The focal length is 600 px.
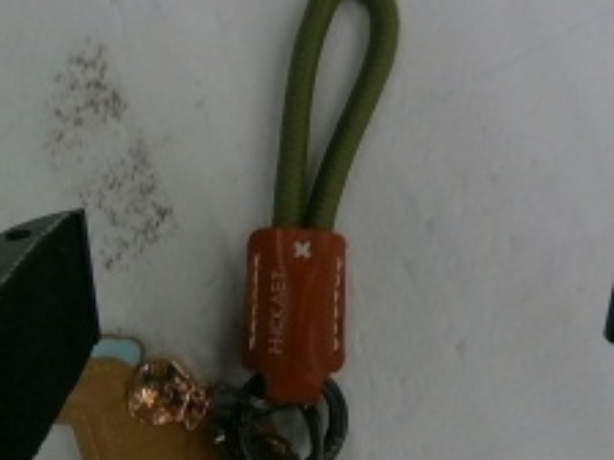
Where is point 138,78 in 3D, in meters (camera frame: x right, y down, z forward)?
(-0.042, -0.038, 0.145)

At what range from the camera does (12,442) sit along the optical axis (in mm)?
73

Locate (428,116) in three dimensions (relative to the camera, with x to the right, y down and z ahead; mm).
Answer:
(31, -30, 155)

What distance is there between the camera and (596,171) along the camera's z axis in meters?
0.161

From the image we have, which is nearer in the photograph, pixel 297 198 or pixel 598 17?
pixel 297 198

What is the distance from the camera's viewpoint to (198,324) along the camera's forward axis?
5.69 inches

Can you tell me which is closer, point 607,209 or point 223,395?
point 223,395

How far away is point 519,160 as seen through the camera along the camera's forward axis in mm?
158

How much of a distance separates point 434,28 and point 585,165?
0.054 meters

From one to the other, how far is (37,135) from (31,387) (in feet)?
0.267

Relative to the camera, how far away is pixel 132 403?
0.443 ft

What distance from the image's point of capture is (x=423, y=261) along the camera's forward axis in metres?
0.153

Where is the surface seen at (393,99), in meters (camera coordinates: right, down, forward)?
(0.022, -0.034, 0.153)

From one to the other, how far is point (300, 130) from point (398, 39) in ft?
0.117

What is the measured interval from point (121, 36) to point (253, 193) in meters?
0.050

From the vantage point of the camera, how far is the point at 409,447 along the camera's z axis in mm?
151

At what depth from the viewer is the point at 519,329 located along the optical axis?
0.156m

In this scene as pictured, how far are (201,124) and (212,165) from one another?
0.011 metres

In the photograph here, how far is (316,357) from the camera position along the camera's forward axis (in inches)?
5.30

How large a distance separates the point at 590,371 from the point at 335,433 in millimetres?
70
